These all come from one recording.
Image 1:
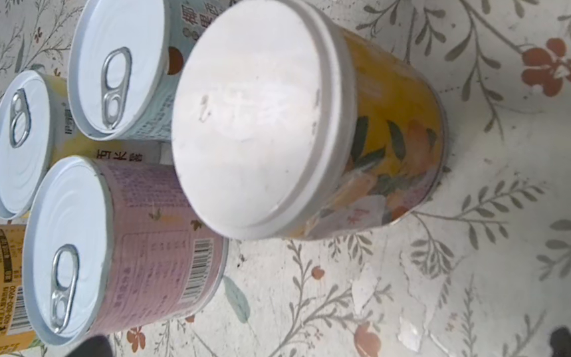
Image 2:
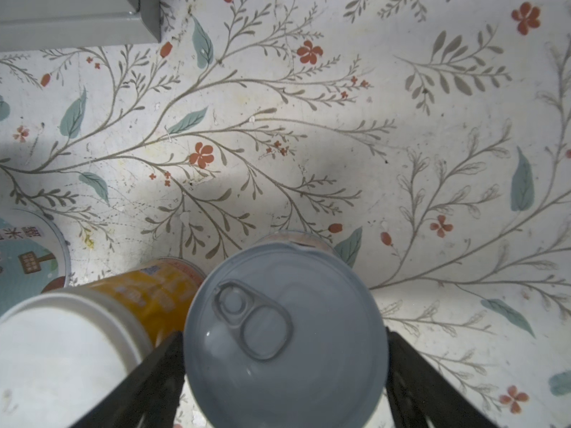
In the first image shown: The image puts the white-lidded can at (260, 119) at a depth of 12 centimetres.
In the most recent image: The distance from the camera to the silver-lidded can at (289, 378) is 9 centimetres.
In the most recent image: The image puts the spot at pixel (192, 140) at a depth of 15 centimetres.
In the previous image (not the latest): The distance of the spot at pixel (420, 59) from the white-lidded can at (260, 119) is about 8 centimetres.
